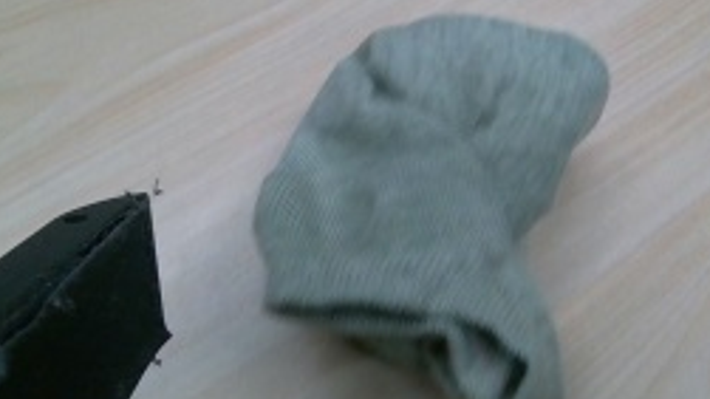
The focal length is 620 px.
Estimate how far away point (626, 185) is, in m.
0.168
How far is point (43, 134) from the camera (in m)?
0.170
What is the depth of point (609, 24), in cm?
19.5
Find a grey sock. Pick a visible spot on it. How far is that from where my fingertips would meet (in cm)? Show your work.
Where the fingertips would meet: at (454, 225), depth ≈ 11.4 cm
Grey sock: at (408, 191), depth ≈ 12.0 cm
Forward = object depth - fingertip depth = 12.0 - 11.4 = 0.6 cm
Right of the fingertips ≈ -0.8 cm
Down from the fingertips ≈ -0.6 cm
Straight-line distance = √(forward² + right² + down²) = √(0.6² + (-0.8)² + (-0.6)²) = 1.2 cm
